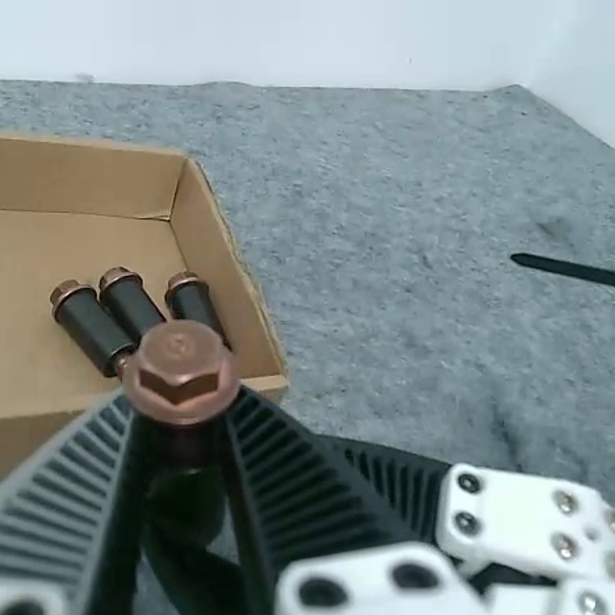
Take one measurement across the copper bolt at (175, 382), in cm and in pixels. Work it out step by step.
True span: about 2.2 cm
Opposite edges: (146, 416), (217, 335)
Span in the image = sqrt((217 - 146)^2 + (416 - 335)^2) = 108 px
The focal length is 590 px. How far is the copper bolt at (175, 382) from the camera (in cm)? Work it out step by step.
Depth = focal length * true span / span in the image = 590 * 2.2 / 108 = 12.0 cm
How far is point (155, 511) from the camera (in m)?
0.138
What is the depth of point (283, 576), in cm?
7.6
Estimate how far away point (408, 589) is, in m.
0.074
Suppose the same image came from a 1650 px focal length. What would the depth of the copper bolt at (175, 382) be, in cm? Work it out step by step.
Depth = focal length * true span / span in the image = 1650 * 2.2 / 108 = 33.6 cm
